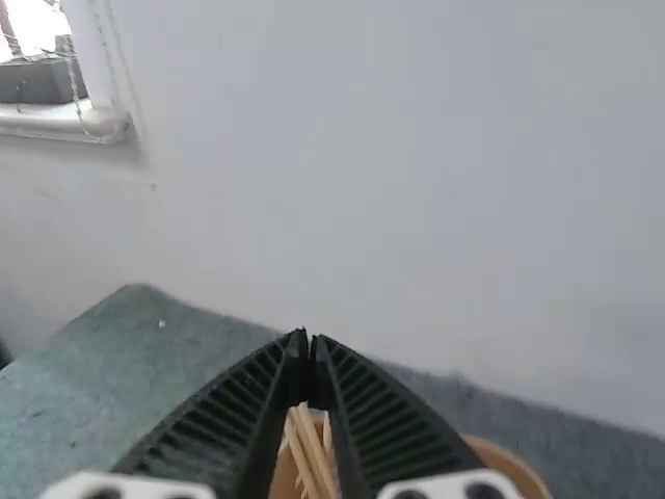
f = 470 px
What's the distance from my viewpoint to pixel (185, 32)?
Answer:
0.435 metres
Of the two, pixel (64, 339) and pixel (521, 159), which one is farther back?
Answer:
pixel (64, 339)
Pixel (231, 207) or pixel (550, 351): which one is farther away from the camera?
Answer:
pixel (231, 207)
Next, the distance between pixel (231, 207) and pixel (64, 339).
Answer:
0.295 metres
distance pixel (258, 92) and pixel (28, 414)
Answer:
0.422 metres
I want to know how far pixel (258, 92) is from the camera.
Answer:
0.429 metres
